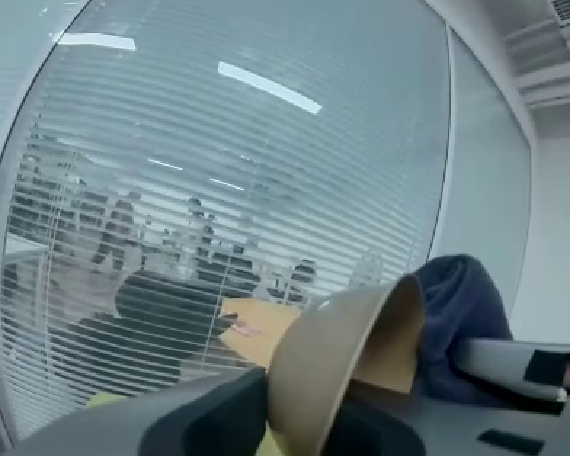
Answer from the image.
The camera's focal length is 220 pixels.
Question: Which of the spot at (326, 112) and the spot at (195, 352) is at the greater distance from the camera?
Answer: The spot at (326, 112)

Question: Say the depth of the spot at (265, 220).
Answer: 43.7 cm

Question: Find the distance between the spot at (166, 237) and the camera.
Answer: 37.7 cm

